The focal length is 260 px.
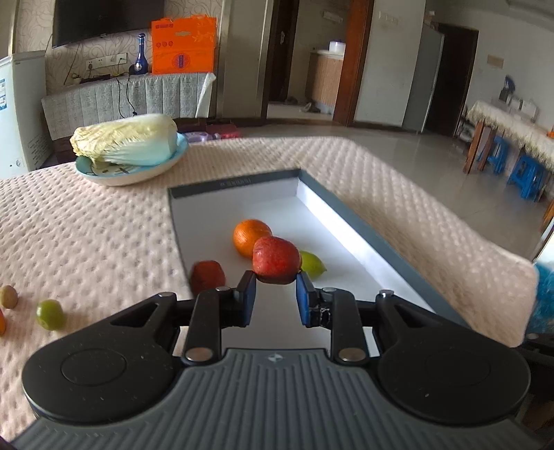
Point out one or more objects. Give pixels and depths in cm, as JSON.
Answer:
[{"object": "pink dimpled tablecloth", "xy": [87, 235], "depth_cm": 24.4}, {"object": "grey-rimmed box", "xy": [350, 216], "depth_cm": 26.3}]

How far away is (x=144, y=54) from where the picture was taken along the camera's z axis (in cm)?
141.8

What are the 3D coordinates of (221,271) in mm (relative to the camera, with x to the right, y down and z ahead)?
(-45, 44, 203)

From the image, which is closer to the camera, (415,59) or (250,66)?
(250,66)

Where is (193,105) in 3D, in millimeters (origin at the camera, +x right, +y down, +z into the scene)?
(-542, -727, 1511)

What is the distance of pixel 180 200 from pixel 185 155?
7.25 inches

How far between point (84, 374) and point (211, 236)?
226 millimetres

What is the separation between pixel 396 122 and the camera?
109.48 inches

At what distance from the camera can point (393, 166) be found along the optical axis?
6.314 feet

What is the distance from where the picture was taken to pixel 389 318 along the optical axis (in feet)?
0.25

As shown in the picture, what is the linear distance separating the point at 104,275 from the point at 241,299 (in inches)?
7.26

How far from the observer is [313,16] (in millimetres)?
2678

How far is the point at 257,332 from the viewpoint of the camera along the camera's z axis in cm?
18.4

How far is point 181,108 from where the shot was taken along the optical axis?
1498 millimetres

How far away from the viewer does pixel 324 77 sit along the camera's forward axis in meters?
2.88

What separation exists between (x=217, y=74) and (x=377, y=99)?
1730 millimetres

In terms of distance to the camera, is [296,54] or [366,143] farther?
[296,54]

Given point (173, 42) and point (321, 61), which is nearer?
point (173, 42)
